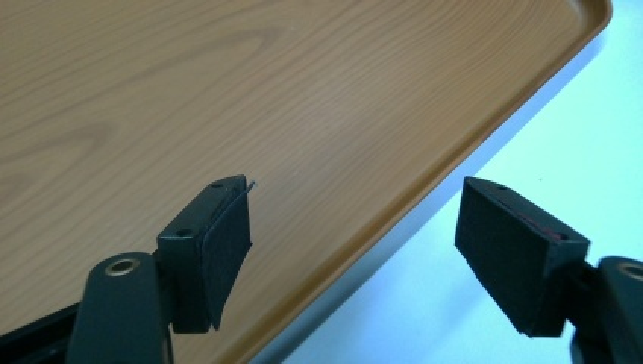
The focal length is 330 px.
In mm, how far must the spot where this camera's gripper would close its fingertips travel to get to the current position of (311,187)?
38

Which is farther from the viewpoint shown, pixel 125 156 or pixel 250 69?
pixel 250 69

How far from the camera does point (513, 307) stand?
7.8 centimetres

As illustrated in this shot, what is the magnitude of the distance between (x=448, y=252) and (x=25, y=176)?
0.19 meters

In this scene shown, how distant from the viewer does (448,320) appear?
130mm

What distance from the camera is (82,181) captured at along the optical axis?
0.14 metres

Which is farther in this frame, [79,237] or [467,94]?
[467,94]

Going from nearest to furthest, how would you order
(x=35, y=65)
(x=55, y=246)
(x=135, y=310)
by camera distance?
(x=135, y=310) → (x=55, y=246) → (x=35, y=65)

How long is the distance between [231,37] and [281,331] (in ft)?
0.50

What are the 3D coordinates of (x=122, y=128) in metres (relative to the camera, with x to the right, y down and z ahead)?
(-0.095, -0.026, 0.156)

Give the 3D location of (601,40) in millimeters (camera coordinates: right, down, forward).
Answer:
(167, -85, 195)

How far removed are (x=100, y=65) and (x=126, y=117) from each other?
1.48 inches

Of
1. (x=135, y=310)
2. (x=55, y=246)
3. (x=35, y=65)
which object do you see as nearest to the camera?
(x=135, y=310)

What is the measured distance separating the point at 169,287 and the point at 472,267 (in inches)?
3.14

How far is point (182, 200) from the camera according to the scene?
5.62 inches

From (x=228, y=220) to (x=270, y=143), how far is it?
81 mm

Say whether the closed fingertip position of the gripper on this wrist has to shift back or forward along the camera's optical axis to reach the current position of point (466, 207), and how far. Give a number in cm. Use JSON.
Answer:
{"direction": "back", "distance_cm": 1.8}

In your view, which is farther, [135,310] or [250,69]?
[250,69]

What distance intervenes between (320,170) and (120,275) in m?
0.10

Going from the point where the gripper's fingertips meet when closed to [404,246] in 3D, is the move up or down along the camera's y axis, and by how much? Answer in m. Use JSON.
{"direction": "down", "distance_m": 0.020}

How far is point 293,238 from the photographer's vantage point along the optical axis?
138 mm

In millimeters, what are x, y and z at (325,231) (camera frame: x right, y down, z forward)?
(1, 21, 140)

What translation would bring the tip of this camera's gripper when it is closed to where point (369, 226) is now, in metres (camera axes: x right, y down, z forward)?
(0.011, 0.012, 0.028)

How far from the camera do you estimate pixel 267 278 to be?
0.431ft

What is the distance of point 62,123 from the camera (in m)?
0.15

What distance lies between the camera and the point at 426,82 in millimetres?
175

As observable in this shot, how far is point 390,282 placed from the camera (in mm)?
134
